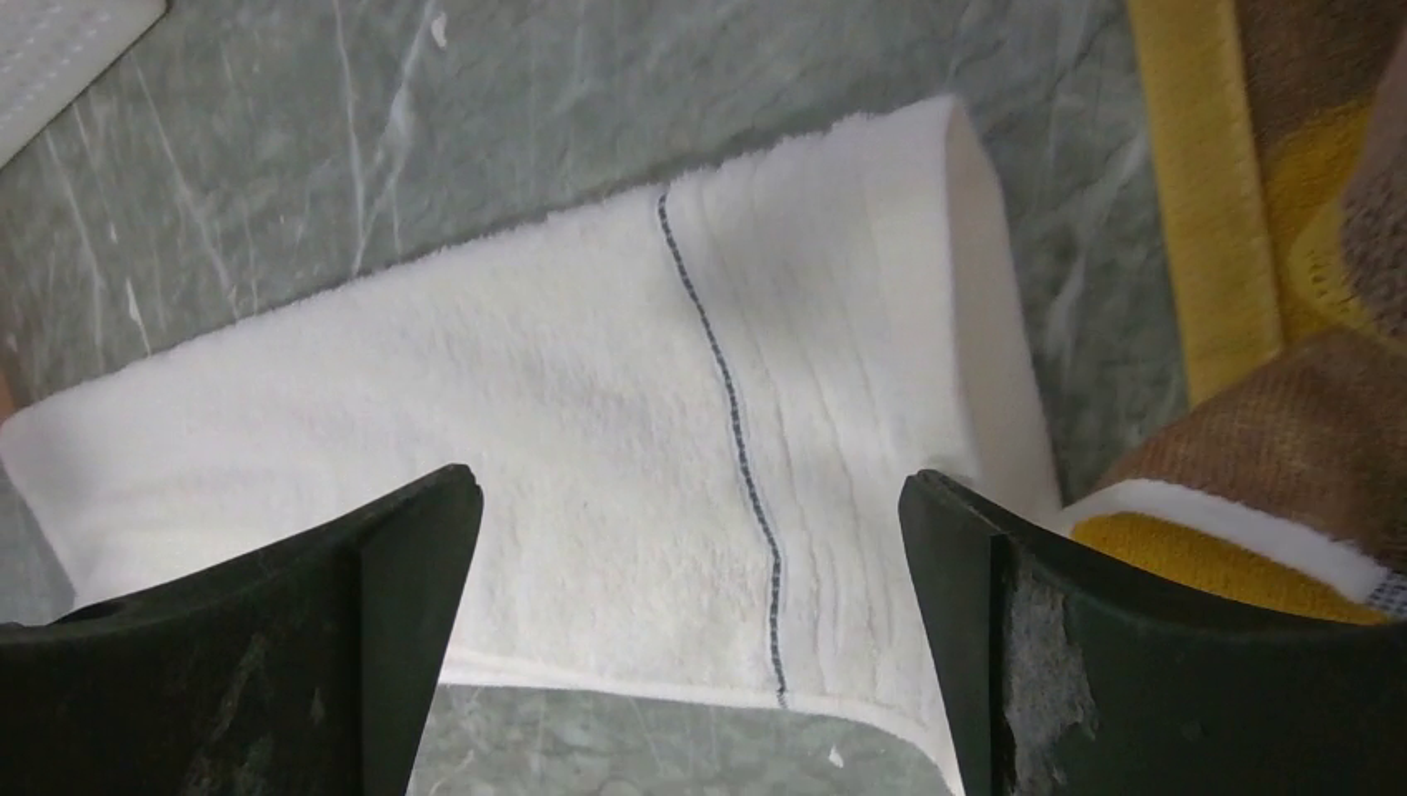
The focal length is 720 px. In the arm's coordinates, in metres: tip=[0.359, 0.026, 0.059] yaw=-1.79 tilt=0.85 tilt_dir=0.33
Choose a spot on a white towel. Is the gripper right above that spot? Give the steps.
White towel: pixel (691, 360)
Spot straight below the gripper: (790, 437)
Gap right in the picture ≈ -0.030 m
Gap up in the picture ≈ 0.019 m
Picture right, in the arm's axes = (cos(yaw), sin(yaw)) = (cos(-1.79), sin(-1.79)) = (-0.217, -0.976)
Picture up, in the arm's axes = (-sin(yaw), cos(yaw)) = (0.976, -0.217)
Move = gap right × picture right + gap up × picture up = -0.030 × (-0.217, -0.976) + 0.019 × (0.976, -0.217) = (0.025, 0.025) m
Goal = tip + move = (0.359, 0.026) + (0.025, 0.025) = (0.384, 0.051) m
Distance to move = √(0.025² + 0.025²) = 0.035 m
Lined up (within 0.02 m)? 0.035 ≥ 0.02, so no
